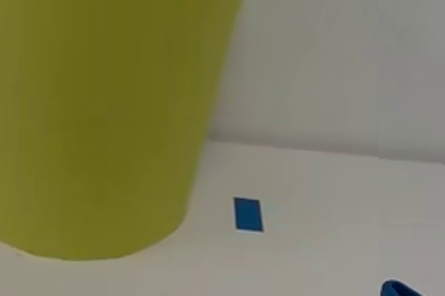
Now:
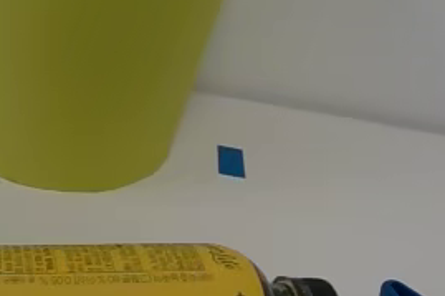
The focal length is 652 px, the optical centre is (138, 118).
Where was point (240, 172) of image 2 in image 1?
[258, 226]
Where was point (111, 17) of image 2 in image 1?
[114, 94]
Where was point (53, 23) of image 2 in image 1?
[58, 104]
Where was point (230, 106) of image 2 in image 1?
[246, 154]
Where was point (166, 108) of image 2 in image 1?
[177, 171]
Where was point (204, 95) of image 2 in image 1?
[219, 144]
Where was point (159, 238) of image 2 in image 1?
out of view
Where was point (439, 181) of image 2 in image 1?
out of view
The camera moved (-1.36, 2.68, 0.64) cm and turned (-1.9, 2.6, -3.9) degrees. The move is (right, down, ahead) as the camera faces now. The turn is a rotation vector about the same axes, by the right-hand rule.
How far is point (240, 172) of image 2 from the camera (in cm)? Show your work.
In image 1: (258, 226)
Lens distortion: small
Without the rotation = (258, 226) rotated by (1.9, -2.6, 3.9) degrees = (220, 210)
Shift in y = 210 - 172 = 38 px
Pixels from centre = 210 - 118 = 92 px
Depth = (focal length * move down - pixels from centre * move ahead) / shift = (652 * 2.68 - 92 * 0.64) / 38 = (1747.36 - 58.88) / 38 = 1688.48 / 38 = 44.4 cm
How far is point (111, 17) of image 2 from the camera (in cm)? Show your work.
In image 1: (114, 94)
Lens distortion: small
Without the rotation = (114, 94) rotated by (1.9, -2.6, 3.9) degrees = (87, 70)
Shift in y = 70 - 17 = 53 px
Pixels from centre = 70 - 118 = -48 px
Depth = (focal length * move down - pixels from centre * move ahead) / shift = (652 * 2.68 - (-48) * 0.64) / 53 = (1747.36 - (-30.72)) / 53 = 1778.08 / 53 = 33.5 cm
